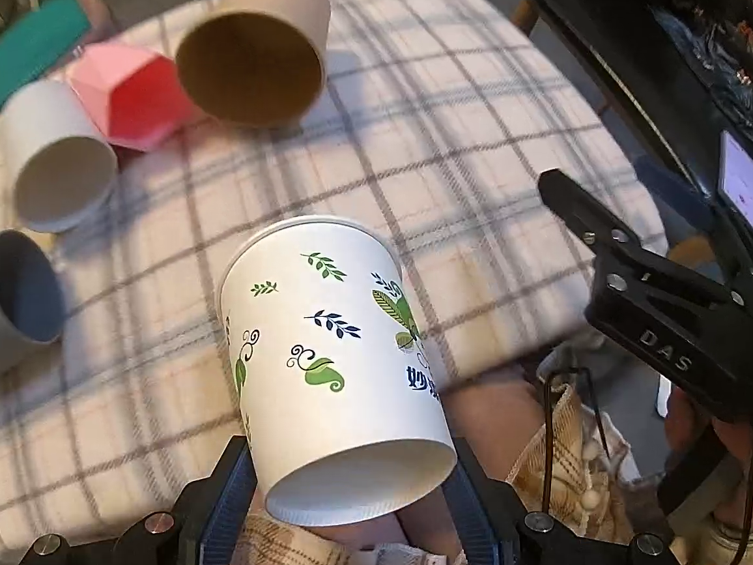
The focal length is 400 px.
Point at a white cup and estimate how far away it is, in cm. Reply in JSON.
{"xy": [338, 398], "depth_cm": 9.0}
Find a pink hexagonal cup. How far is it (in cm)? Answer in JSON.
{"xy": [128, 89], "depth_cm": 16.8}
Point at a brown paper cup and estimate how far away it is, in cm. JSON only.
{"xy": [251, 66], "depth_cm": 22.3}
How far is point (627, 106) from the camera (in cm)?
33.2
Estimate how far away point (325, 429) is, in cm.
8.8
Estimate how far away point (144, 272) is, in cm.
20.3
